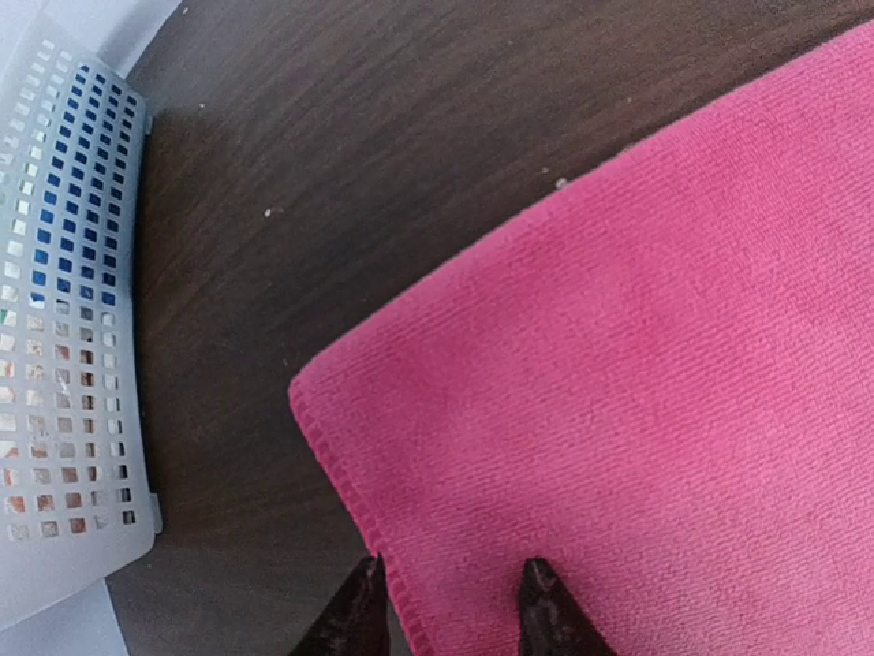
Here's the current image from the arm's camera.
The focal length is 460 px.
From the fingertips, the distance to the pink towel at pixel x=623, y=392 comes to two inches.
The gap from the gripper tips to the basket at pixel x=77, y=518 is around six inches.
